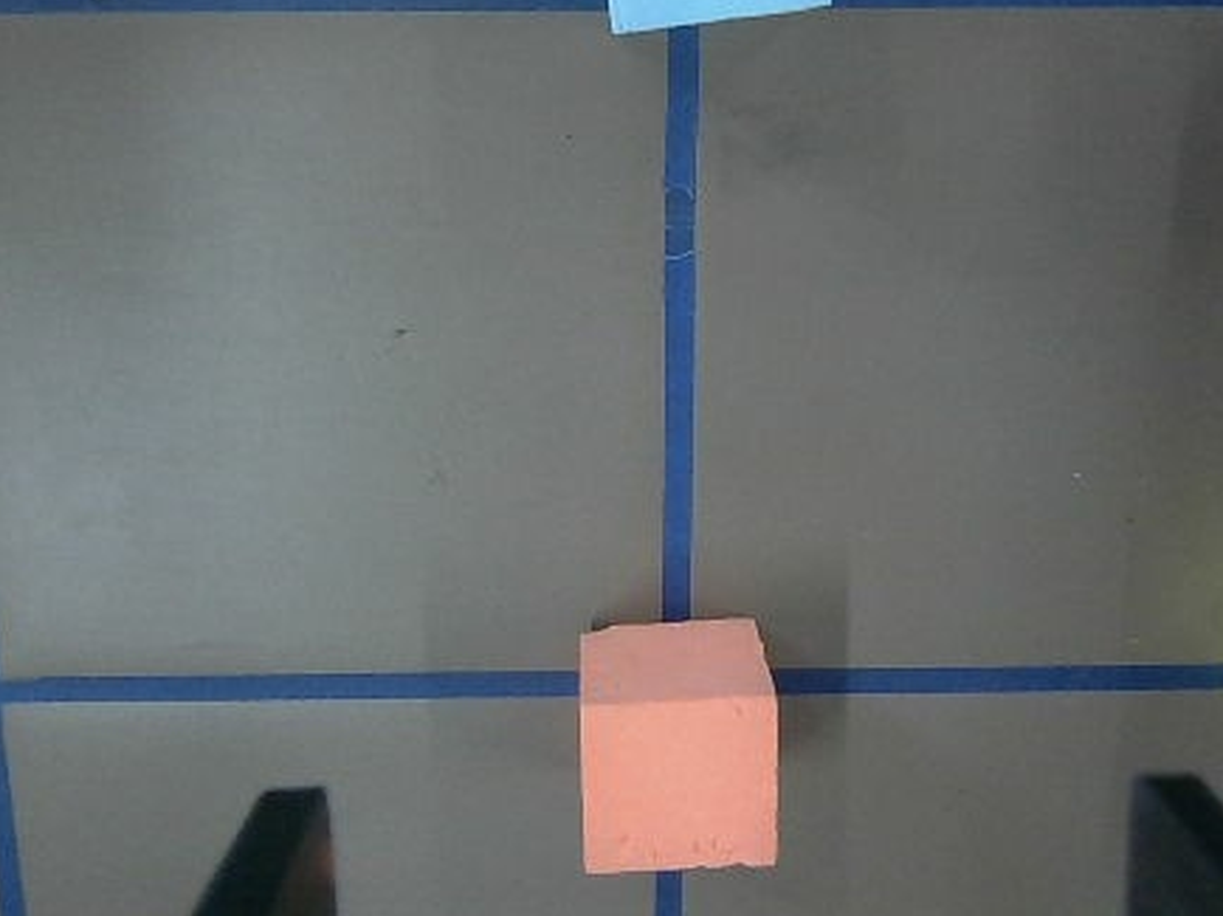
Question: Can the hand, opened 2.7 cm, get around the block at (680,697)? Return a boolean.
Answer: false

